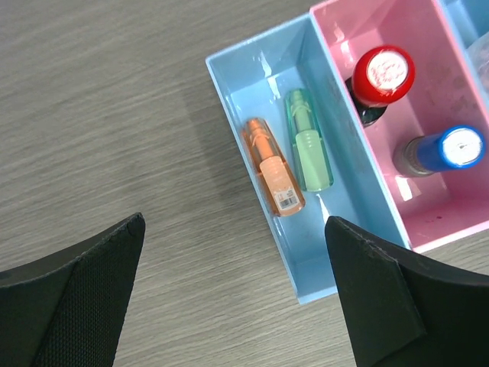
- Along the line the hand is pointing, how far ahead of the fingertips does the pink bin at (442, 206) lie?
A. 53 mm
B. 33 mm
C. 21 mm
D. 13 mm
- A
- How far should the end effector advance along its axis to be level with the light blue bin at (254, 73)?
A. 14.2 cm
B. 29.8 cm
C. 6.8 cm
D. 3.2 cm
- A
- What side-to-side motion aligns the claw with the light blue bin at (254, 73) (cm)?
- right 1.2 cm
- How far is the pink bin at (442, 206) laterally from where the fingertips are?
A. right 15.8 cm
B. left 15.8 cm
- A
